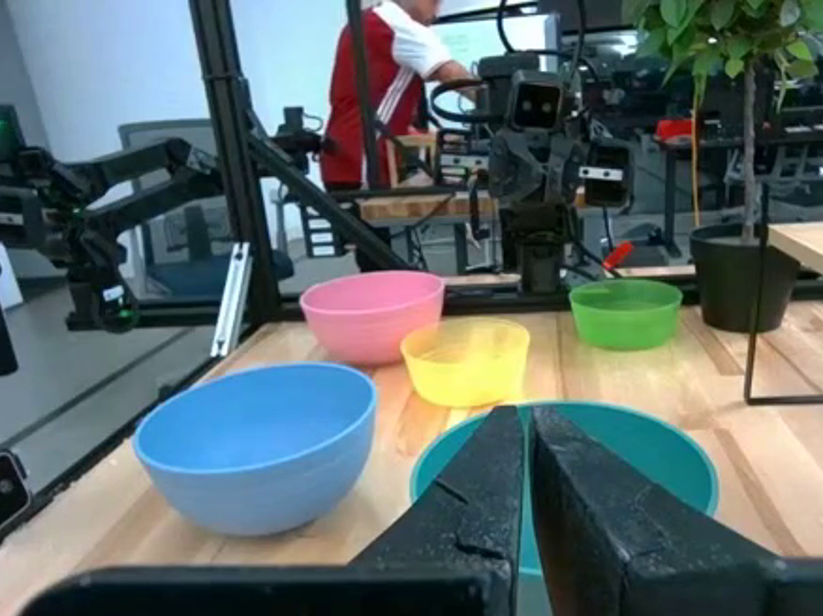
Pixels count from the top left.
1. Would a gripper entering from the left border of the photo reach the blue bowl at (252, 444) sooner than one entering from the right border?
yes
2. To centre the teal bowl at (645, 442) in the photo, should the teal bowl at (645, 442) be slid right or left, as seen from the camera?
left
